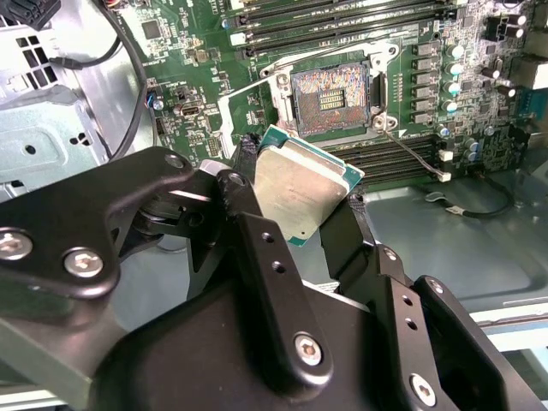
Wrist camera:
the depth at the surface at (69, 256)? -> 63 millimeters
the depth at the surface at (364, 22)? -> 235 millimeters
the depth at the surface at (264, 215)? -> 154 millimeters
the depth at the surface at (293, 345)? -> 63 millimeters
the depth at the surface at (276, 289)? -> 74 millimeters
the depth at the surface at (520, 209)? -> 257 millimeters
